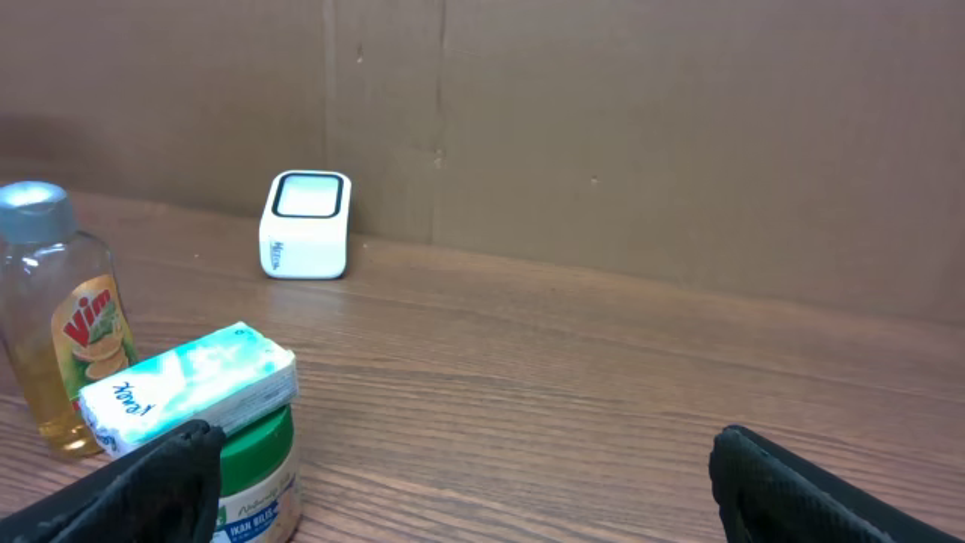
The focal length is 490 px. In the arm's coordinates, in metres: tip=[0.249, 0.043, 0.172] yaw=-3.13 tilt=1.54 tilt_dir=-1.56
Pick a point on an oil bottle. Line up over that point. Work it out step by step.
Oil bottle: pixel (65, 331)
Where the gripper would land: below the picture
Gap right in the picture: about -0.223 m
Gap up in the picture: about 0.154 m
Picture right, in the arm's axes = (cos(yaw), sin(yaw)) = (cos(-3.13), sin(-3.13)) = (-1.000, -0.012)
Picture up, in the arm's axes = (-sin(yaw), cos(yaw)) = (0.012, -1.000)
Move = gap right * picture right + gap up * picture up = -0.223 * (-1.000, -0.012) + 0.154 * (0.012, -1.000) = (0.225, -0.151) m
Goal = tip + move = (0.249, 0.043) + (0.225, -0.151) = (0.474, -0.108) m
Length of the move = sqrt(0.225^2 + (-0.151)^2) = 0.271 m
Already lined up (within 0.02 m)? 0.271 >= 0.02, so no
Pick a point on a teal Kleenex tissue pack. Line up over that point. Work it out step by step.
Teal Kleenex tissue pack: pixel (219, 382)
Where the gripper would land: below the picture
Gap right in the picture: about -0.109 m
Gap up in the picture: about 0.099 m
Picture right, in the arm's axes = (cos(yaw), sin(yaw)) = (cos(-3.13), sin(-3.13)) = (-1.000, -0.012)
Picture up, in the arm's axes = (-sin(yaw), cos(yaw)) = (0.012, -1.000)
Move = gap right * picture right + gap up * picture up = -0.109 * (-1.000, -0.012) + 0.099 * (0.012, -1.000) = (0.110, -0.098) m
Goal = tip + move = (0.249, 0.043) + (0.110, -0.098) = (0.359, -0.055) m
Length of the move = sqrt(0.110^2 + (-0.098)^2) = 0.147 m
Already lined up (within 0.02 m)? 0.147 >= 0.02, so no
